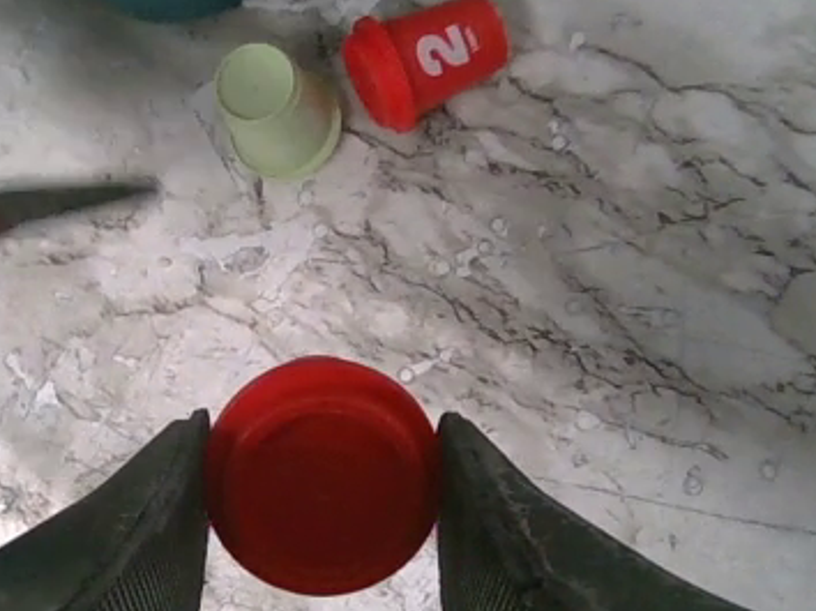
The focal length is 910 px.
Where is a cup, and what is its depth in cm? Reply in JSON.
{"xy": [420, 58], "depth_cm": 26.2}
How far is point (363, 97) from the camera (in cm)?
28.4
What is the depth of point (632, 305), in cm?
27.9
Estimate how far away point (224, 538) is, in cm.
13.3
